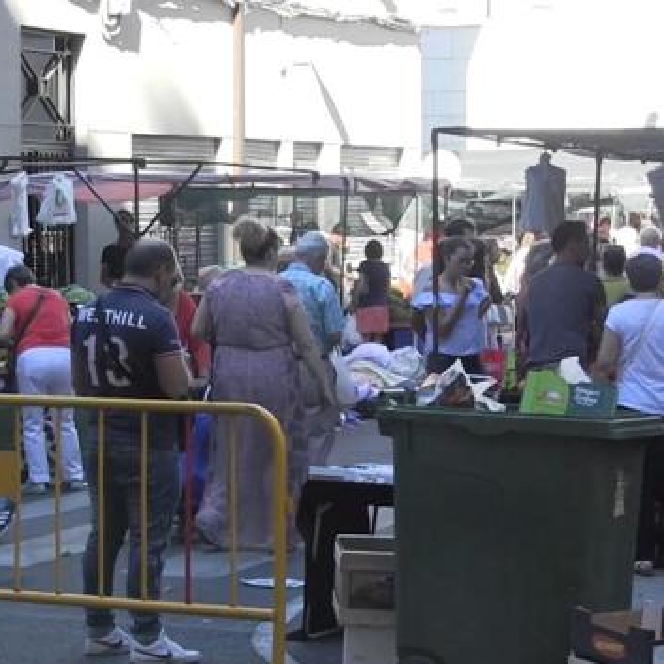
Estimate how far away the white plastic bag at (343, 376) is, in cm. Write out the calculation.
Opposite edges: (338, 351), (348, 409)
True size ≈ 33.4 cm
Size in pixels = sqrt((348 - 338)^2 + (409 - 351)^2) = 59 px
Focal length ≈ 1740 px
Depth = focal length * true size / size in pixels = 1740 * 33.4 / 59 = 985.0 cm
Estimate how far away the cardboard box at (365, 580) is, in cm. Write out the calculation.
Opposite edges: (365, 534), (365, 624)
True size ≈ 34.2 cm
Size in pixels = 624 - 534 = 90 px
Depth = focal length * true size / size in pixels = 1740 * 34.2 / 90 = 661.2 cm
